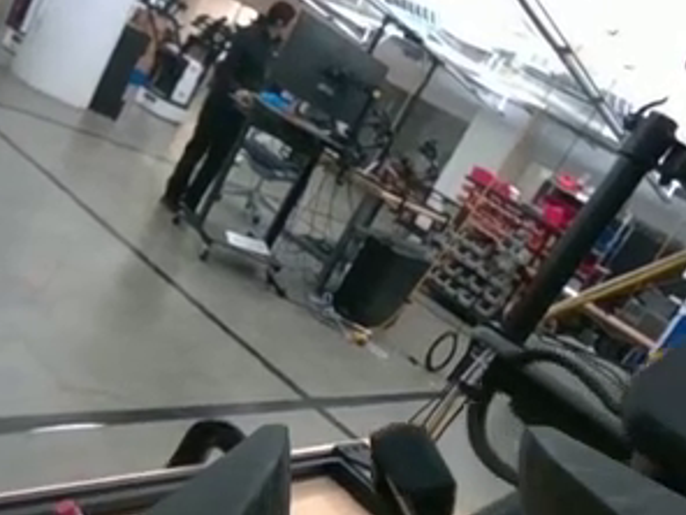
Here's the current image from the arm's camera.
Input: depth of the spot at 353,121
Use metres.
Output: 4.10 m.
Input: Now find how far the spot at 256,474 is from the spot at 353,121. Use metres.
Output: 4.08 m.
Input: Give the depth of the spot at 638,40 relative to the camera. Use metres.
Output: 4.68 m.
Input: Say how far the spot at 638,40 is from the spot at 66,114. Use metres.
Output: 3.82 m.
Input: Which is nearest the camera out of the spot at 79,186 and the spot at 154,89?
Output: The spot at 79,186.
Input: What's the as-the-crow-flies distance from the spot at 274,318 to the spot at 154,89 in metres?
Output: 2.62 m.
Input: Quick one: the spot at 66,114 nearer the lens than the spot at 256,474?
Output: No.
